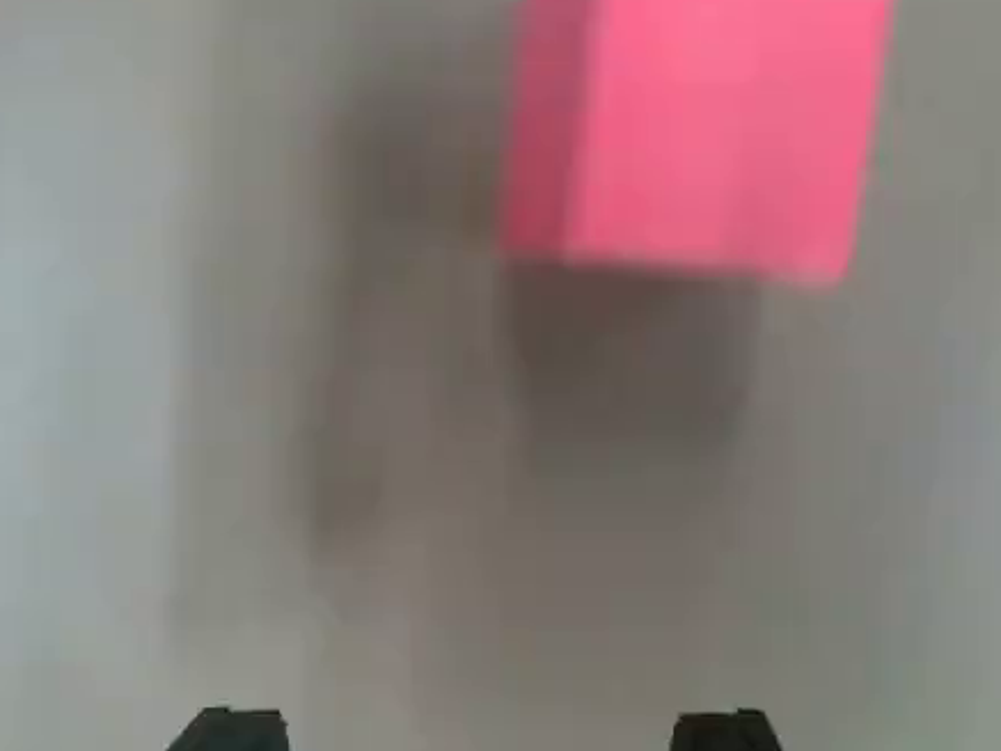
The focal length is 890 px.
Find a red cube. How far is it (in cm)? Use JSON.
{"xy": [702, 74], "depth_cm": 16.5}
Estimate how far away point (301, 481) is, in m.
0.219
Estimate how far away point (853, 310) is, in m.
0.255
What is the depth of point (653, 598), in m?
0.257
